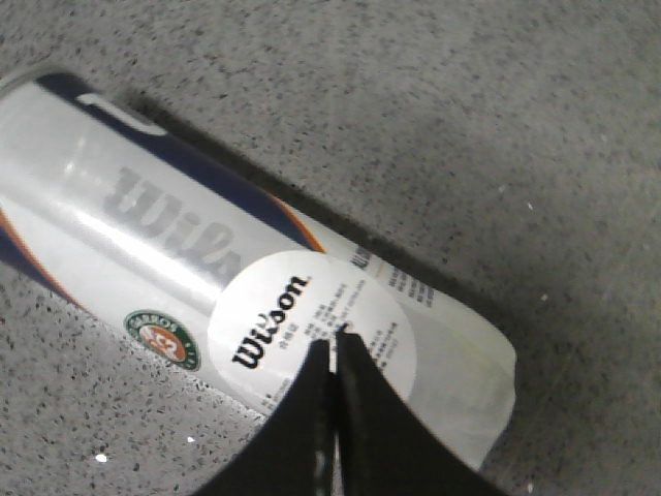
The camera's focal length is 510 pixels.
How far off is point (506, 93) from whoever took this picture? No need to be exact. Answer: About 25 centimeters from the camera.
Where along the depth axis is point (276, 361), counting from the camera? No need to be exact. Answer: 16 centimeters or so.
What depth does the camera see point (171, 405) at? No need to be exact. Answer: 23 centimeters from the camera.
